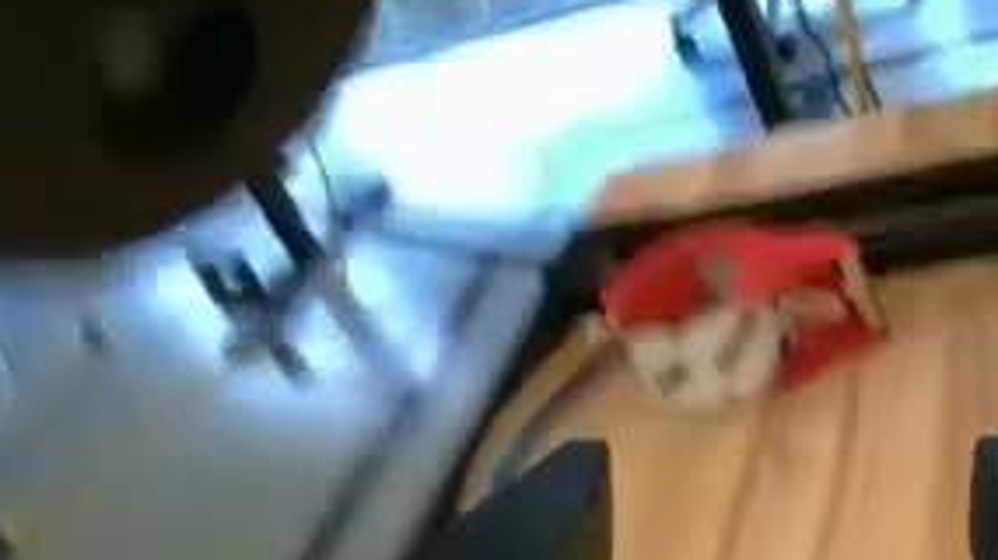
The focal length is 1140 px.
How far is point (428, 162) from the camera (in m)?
3.41
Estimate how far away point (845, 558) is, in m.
0.47
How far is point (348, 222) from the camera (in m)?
3.30
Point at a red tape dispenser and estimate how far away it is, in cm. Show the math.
Pixel: (737, 302)
Endpoints: (623, 346), (859, 267)
Size in the image = √((859 - 623)² + (346 - 267)²) = 249 px
Real size ≈ 12.1 cm
Distance = focal length × real size / size in the image = 1140 × 12.1 / 249 = 55.4 cm
